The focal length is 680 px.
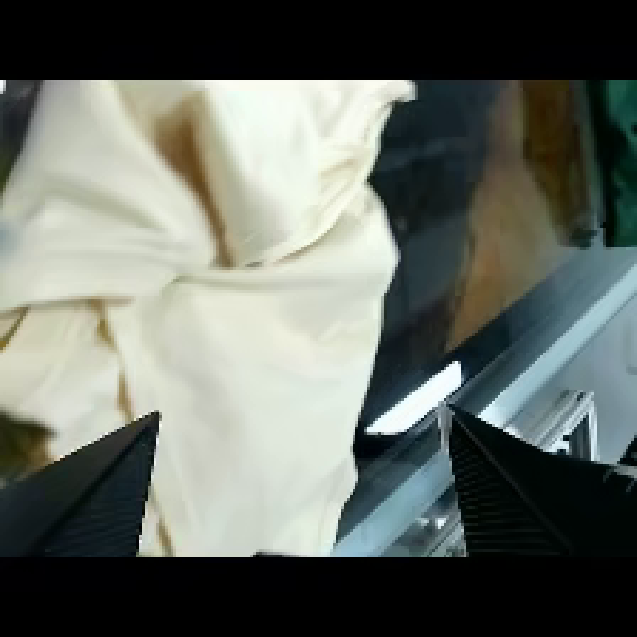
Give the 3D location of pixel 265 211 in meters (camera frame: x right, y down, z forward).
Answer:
(-0.020, -0.074, 0.429)

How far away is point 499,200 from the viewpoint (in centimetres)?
71.3

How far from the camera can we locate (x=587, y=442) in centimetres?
89.7

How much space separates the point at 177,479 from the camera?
41.8 centimetres

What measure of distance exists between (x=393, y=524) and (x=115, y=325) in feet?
1.09

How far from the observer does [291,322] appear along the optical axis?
1.581 feet

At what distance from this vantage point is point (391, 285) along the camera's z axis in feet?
1.91

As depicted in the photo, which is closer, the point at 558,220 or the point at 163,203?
the point at 163,203

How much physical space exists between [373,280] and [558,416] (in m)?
0.43

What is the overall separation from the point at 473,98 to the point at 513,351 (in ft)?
0.93

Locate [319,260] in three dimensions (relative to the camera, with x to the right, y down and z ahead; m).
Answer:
(0.016, -0.049, 0.485)

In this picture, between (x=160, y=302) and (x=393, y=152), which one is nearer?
(x=160, y=302)

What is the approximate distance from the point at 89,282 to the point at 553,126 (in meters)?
0.63

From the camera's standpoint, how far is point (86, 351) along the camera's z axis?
361mm

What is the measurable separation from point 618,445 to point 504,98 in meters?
0.60

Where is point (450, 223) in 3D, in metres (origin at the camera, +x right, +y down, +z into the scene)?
(0.146, -0.101, 0.648)

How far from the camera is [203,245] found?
1.331 ft

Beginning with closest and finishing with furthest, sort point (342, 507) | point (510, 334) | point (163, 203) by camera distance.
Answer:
point (163, 203)
point (342, 507)
point (510, 334)

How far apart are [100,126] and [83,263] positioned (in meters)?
0.07

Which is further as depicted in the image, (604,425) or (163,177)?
(604,425)

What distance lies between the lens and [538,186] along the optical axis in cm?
77.8

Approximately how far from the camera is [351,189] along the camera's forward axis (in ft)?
1.68

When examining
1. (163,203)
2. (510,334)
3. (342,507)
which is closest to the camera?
(163,203)
